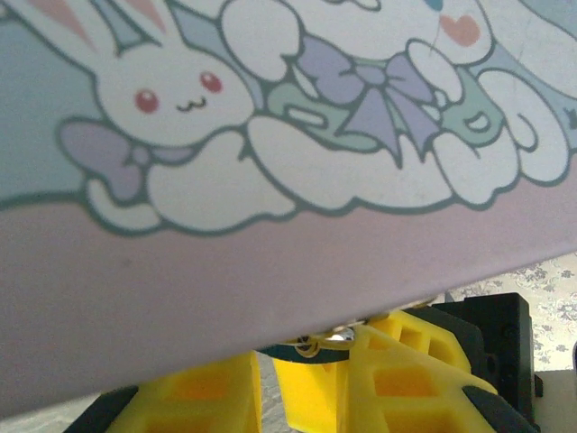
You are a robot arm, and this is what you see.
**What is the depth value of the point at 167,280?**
4.2 centimeters

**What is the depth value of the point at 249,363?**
7.1 centimeters

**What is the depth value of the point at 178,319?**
4.2 centimeters

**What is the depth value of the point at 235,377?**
6.6 centimeters

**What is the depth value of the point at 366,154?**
5.5 centimeters

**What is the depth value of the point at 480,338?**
13.1 centimeters

